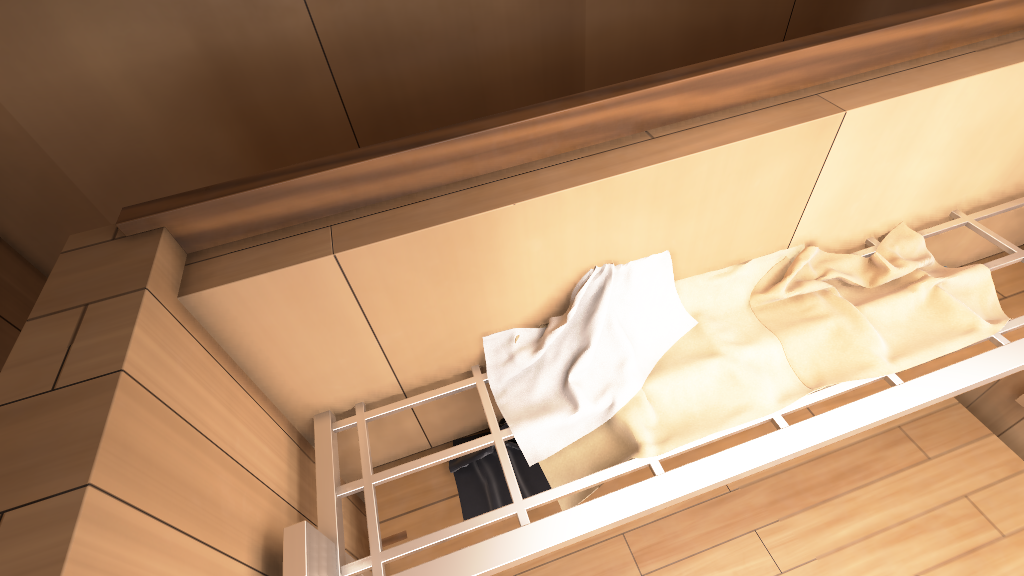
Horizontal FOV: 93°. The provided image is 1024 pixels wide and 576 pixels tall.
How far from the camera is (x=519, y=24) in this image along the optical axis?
4.876 feet

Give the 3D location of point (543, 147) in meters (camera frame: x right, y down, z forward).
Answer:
(0.048, -0.214, 0.738)

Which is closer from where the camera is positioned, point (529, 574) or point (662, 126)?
point (662, 126)

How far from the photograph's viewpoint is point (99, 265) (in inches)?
23.62

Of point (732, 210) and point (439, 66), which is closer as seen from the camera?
point (732, 210)

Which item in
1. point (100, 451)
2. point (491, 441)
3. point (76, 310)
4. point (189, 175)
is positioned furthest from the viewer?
point (189, 175)

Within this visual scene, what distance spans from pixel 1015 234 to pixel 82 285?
1.92 m

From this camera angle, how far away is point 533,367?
2.924 feet

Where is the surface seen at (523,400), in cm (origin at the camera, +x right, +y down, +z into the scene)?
(2.1, 20.2, 87.2)

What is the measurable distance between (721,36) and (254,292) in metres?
1.77

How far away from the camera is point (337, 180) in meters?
0.67

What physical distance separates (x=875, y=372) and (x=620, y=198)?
21.15 inches

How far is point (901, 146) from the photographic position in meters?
0.86

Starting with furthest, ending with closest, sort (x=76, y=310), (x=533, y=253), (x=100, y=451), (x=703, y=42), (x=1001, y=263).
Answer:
(x=703, y=42) > (x=1001, y=263) > (x=533, y=253) > (x=76, y=310) > (x=100, y=451)

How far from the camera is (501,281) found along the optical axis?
781 mm

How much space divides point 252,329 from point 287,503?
284 mm

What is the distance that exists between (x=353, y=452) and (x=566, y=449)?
0.45 meters

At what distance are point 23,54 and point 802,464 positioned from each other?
7.994 feet

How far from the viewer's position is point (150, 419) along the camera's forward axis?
50.1 cm

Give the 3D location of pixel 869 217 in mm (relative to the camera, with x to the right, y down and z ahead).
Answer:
(722, -142, 981)

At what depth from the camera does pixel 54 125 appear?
1.30 meters

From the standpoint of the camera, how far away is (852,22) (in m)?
1.85

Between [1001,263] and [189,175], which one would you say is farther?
[189,175]
